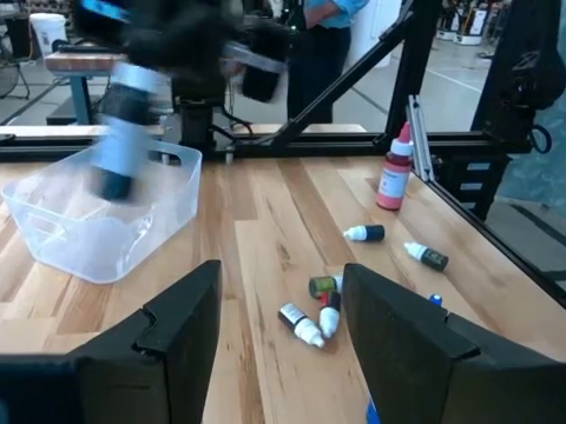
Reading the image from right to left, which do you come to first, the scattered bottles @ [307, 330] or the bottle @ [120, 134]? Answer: the scattered bottles
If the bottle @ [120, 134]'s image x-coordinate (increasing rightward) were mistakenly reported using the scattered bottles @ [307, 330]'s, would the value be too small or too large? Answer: too large
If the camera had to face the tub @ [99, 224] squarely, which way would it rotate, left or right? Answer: left
